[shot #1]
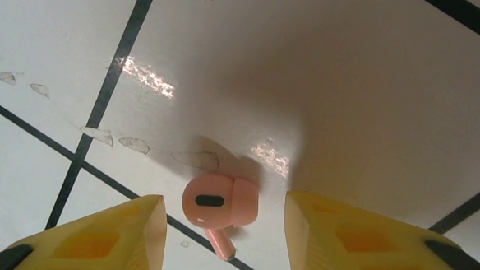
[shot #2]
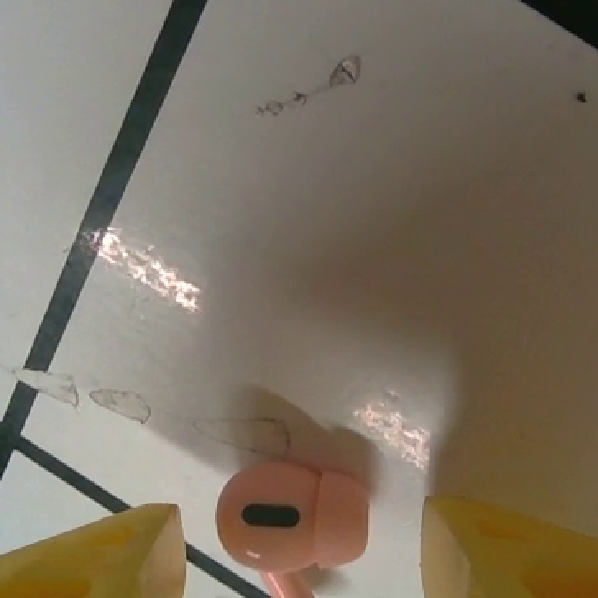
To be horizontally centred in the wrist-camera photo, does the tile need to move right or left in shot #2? right
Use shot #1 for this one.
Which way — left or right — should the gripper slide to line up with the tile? left
